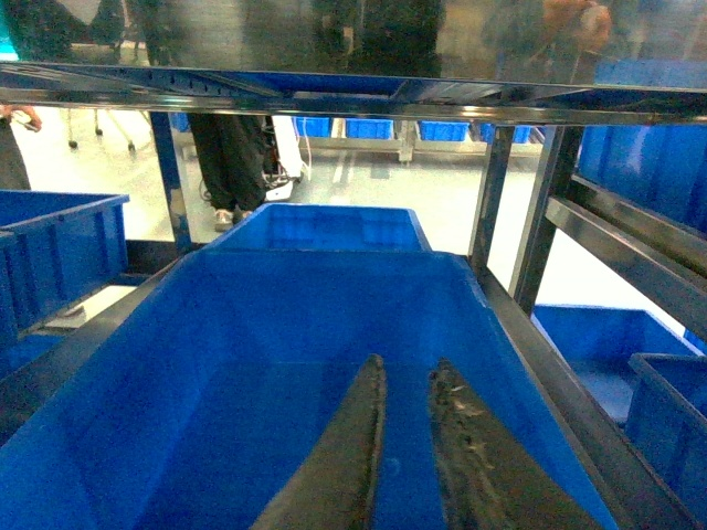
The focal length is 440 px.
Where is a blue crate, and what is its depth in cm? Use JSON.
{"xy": [666, 425], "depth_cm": 59.9}
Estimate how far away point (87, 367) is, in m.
0.313
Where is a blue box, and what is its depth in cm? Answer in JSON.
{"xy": [305, 226], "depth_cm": 100.9}
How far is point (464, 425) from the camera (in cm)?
7.8
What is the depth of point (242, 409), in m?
0.516
